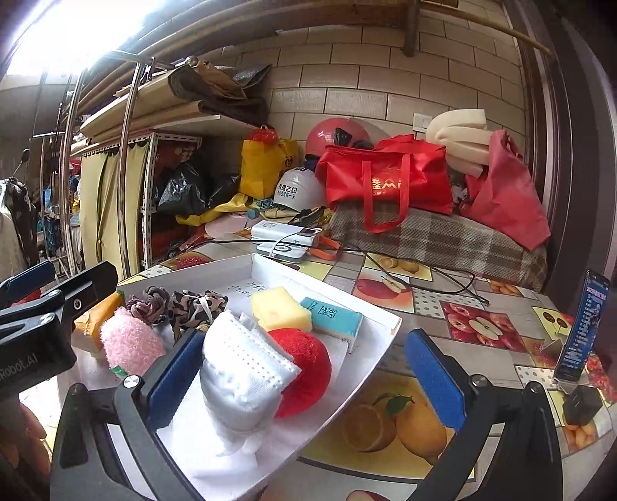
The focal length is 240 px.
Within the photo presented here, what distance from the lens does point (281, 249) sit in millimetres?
486

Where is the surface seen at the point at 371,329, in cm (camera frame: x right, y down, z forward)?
(7.4, 7.6, 25.2)

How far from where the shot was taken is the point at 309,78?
2.859 ft

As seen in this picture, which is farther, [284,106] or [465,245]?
[284,106]

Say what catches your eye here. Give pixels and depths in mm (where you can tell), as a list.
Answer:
- stand (551, 348)
- yellow sponge block (280, 308): 214 mm
- round red plush ball (304, 369)
- teal tissue packet (333, 317): 249 mm

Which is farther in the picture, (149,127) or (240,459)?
(149,127)

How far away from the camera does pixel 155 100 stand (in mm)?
530

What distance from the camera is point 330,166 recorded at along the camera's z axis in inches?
25.88

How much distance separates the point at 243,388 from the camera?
8.7 centimetres

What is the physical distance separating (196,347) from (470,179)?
2.839ft

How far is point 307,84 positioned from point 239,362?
3.847 ft

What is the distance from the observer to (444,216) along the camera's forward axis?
0.61 meters

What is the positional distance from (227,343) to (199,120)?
80.8cm

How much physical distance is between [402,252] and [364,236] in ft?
0.40

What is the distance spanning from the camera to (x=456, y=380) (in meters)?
0.07

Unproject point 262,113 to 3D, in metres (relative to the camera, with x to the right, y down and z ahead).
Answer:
(-0.202, -0.690, 0.945)

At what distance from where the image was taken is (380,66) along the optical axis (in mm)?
753

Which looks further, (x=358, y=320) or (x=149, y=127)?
(x=149, y=127)
